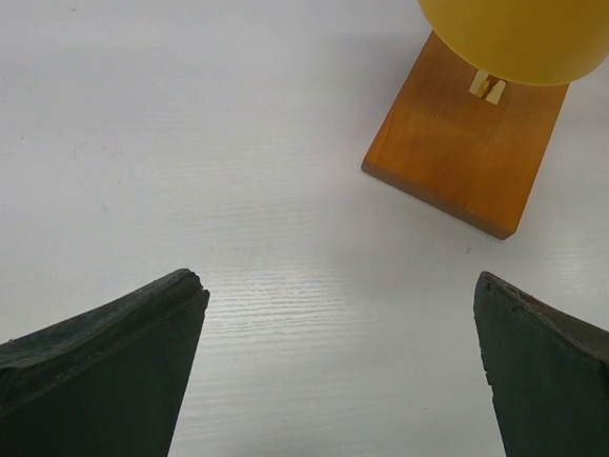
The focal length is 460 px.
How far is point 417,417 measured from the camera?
29.3cm

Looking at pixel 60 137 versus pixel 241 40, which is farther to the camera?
pixel 241 40

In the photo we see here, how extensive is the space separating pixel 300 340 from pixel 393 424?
0.082 meters

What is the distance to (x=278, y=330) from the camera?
309mm

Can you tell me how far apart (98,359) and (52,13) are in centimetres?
38.5

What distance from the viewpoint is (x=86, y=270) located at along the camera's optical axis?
0.321m

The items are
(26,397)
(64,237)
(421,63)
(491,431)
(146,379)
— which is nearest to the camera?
(26,397)

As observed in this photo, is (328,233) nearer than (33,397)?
No

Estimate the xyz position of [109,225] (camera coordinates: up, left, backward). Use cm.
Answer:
(0.2, 13.4, -33.0)

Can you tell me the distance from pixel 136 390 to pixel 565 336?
0.094 meters

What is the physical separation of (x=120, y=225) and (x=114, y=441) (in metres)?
0.251

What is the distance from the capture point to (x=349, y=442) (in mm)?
289

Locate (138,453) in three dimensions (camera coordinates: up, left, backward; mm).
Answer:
(-52, 38, -110)

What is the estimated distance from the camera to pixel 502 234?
0.319 metres

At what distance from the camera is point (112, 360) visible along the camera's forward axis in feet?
0.322

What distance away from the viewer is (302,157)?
347 mm

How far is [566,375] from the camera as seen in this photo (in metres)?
0.078

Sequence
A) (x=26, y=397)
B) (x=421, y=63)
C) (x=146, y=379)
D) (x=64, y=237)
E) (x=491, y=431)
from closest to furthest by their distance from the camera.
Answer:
1. (x=26, y=397)
2. (x=146, y=379)
3. (x=491, y=431)
4. (x=64, y=237)
5. (x=421, y=63)

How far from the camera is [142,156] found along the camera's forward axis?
0.346 metres

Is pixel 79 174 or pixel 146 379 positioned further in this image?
pixel 79 174

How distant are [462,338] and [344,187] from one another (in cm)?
13.7

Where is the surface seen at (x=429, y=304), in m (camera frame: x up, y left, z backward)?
(-0.054, -0.088, -0.315)

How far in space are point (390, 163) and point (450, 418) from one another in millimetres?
179
